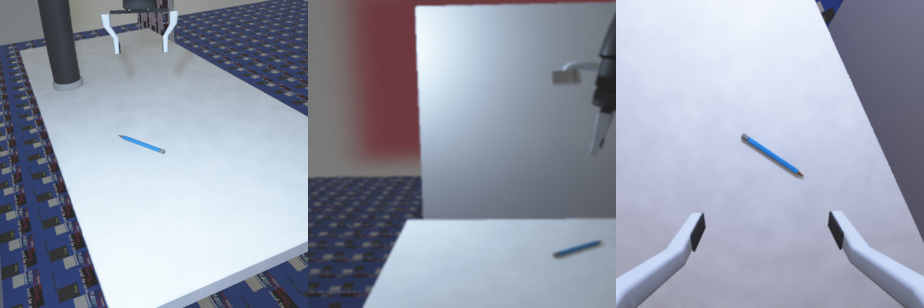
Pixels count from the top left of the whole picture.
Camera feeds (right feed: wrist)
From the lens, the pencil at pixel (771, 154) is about 30 centimeters away.
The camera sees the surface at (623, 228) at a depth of 31 centimeters.
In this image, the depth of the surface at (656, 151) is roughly 30 centimeters.
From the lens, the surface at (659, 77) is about 29 centimeters away.
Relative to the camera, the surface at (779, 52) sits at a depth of 29 centimeters.
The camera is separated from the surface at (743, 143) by 30 centimeters.
